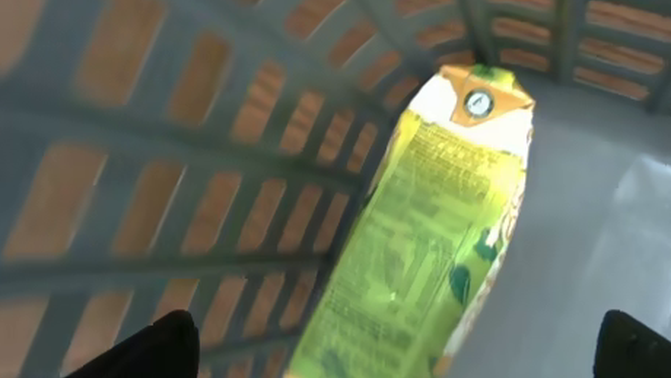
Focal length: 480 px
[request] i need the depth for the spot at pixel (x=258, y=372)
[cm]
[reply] About 20.5 cm
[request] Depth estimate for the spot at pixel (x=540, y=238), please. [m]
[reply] About 0.191 m
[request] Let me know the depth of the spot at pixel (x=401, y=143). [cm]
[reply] About 18.0 cm
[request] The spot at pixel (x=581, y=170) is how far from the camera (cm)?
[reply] About 18.5 cm
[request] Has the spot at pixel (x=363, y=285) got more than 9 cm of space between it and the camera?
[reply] Yep
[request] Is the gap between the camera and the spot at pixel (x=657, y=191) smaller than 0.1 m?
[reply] Nope
